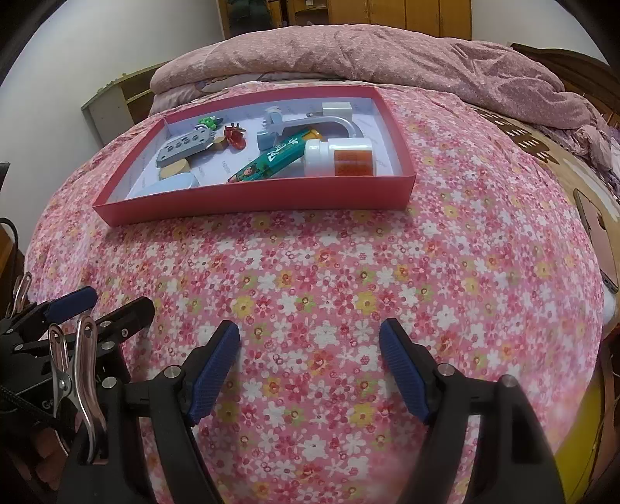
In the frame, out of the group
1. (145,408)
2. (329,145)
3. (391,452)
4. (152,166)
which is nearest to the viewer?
(145,408)

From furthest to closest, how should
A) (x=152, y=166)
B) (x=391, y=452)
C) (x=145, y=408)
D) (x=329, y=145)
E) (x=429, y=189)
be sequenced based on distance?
(x=152, y=166) → (x=429, y=189) → (x=329, y=145) → (x=391, y=452) → (x=145, y=408)

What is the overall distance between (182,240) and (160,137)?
0.660 feet

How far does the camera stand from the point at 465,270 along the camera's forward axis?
12.7 centimetres

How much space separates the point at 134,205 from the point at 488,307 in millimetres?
268

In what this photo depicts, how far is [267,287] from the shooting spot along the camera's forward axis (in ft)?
0.443

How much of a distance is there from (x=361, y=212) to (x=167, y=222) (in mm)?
154

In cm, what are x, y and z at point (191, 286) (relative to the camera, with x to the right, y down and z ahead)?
(-7.6, 1.6, 13.9)

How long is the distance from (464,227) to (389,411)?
0.420ft

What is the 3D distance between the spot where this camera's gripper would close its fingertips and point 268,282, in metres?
0.036

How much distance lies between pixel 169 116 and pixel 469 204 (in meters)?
0.359

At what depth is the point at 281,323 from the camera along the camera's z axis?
125 mm

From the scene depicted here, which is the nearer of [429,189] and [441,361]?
[441,361]

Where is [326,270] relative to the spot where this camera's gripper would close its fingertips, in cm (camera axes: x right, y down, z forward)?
(0.8, -3.1, 0.8)

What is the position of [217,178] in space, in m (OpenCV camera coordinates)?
(-0.081, -0.072, 0.189)

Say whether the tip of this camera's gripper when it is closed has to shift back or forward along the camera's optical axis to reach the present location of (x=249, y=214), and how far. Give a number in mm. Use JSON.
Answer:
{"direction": "forward", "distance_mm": 35}

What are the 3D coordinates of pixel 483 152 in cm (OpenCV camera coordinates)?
(18.0, -11.3, 17.9)

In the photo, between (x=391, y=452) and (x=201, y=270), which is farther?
(x=201, y=270)

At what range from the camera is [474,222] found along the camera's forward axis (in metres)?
0.143

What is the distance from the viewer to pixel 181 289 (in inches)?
5.47

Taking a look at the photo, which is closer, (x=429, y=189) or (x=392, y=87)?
(x=429, y=189)

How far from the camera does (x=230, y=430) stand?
0.096m

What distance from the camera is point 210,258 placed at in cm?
14.8

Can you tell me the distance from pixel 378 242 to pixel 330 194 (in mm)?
42

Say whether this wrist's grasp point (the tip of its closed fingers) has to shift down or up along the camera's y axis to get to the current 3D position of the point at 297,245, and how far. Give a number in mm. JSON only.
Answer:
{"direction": "up", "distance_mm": 46}

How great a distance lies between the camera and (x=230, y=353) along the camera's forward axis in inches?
3.92

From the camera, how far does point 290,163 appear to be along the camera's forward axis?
165mm
